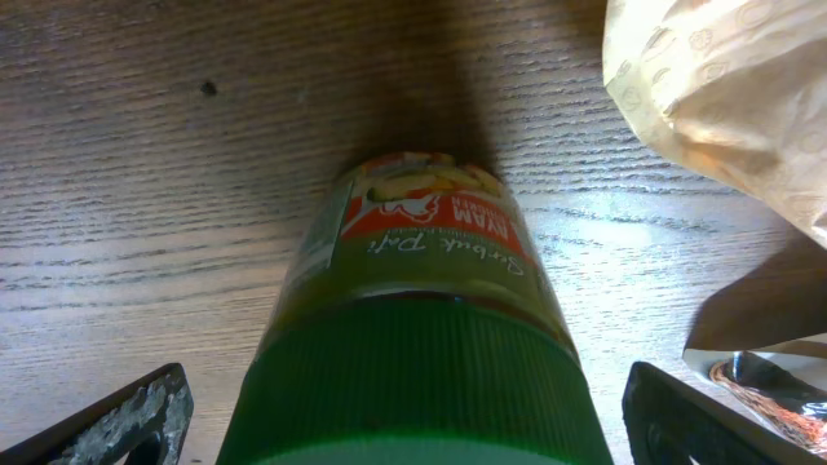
Q: Facing the camera, which way do I nudge the green-lidded jar located at column 415, row 368 so it gets nearer the wrapper located at column 716, row 62, my right or left?
A: Left
Q: Tallying items from right to left across the image, does the green-lidded jar located at column 415, row 368 get tallied before the wrapper located at column 716, row 62?
A: No
Q: Were the two exactly the same model, which would appear bigger in this gripper's view, the wrapper located at column 716, row 62 or the green-lidded jar located at column 415, row 368?
A: The green-lidded jar
